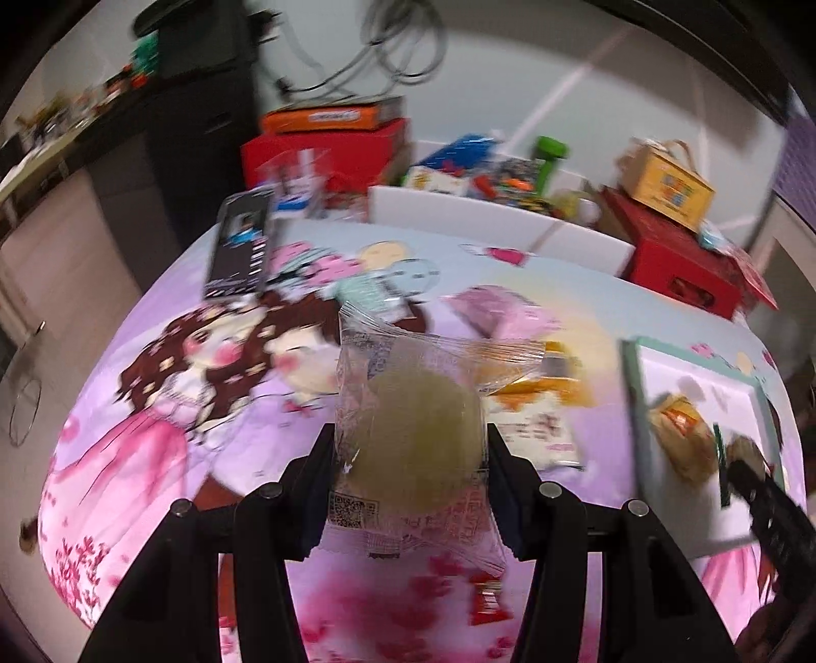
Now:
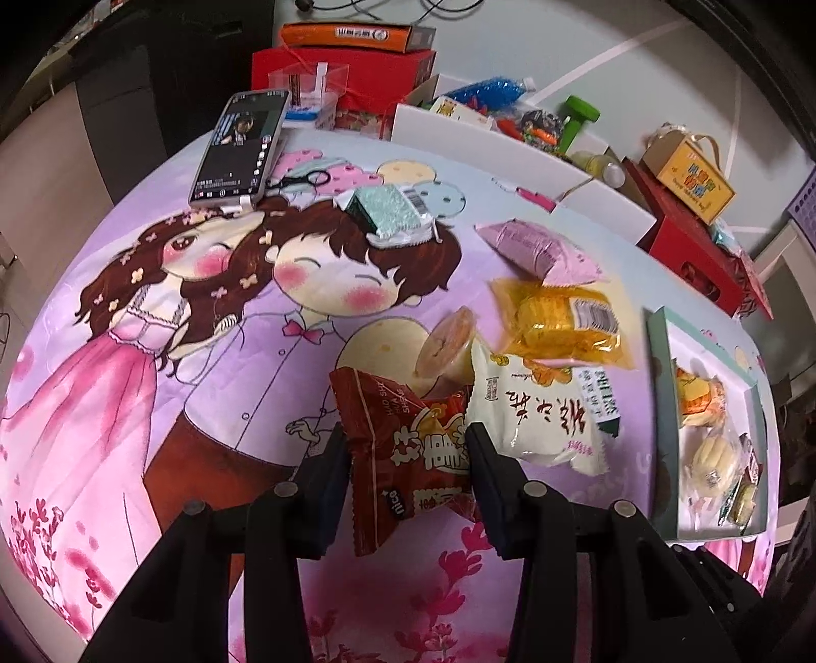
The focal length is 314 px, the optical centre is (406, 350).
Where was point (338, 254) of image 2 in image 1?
[328, 340]
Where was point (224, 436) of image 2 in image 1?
[242, 489]
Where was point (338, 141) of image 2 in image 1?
[324, 229]
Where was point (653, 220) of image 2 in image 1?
[630, 246]
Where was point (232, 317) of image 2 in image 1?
[246, 398]
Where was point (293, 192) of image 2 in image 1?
[288, 285]
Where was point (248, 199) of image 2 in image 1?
[250, 296]
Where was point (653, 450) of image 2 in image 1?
[632, 476]
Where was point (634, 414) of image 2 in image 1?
[605, 447]
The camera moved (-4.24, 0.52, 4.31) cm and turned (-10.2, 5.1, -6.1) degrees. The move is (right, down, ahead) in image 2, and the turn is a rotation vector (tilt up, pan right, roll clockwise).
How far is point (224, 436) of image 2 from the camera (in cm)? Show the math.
Match in image 1: (242, 489)
Lens distortion: too large to triangulate
Depth by eye ~ 15.1 cm
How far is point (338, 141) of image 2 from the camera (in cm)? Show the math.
Match in image 1: (324, 229)
Lens distortion: too large to triangulate
Depth by eye ~ 30.5 cm
